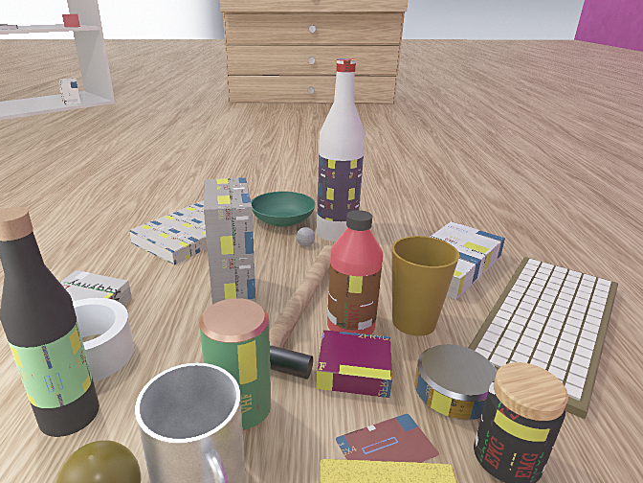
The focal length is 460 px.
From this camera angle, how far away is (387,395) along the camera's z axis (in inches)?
20.25

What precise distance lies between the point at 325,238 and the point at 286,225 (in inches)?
3.15

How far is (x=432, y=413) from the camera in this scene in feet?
1.644

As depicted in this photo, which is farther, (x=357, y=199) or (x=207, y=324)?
(x=357, y=199)

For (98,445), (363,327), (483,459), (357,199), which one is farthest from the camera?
(357,199)

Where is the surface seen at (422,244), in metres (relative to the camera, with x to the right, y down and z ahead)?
(0.132, 0.004, 0.623)

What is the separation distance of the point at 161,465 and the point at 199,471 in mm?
29

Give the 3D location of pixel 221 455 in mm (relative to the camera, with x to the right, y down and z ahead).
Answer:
(-77, 164, 352)

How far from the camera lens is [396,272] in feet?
1.913

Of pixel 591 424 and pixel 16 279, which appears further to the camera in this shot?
pixel 591 424

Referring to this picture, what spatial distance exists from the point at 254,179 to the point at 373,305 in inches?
23.86

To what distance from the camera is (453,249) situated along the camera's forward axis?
23.45 inches

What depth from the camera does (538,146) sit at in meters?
1.404

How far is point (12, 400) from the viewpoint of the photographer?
48.3cm

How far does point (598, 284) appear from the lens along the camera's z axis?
2.333 feet

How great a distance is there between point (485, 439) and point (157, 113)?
1.613 m

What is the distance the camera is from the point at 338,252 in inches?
22.05
